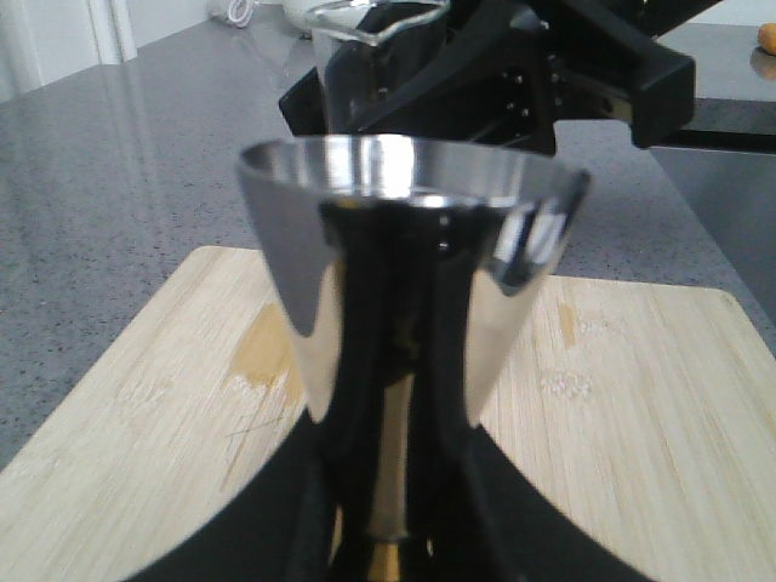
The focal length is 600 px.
Input: Estimate the straight-line distance from the gripper tips to the jigger seen at [410, 249]. In metres, please. Reply in plain English.
Output: The Euclidean distance from the gripper fingertips to the jigger seen at [410, 249] is 0.067 metres.
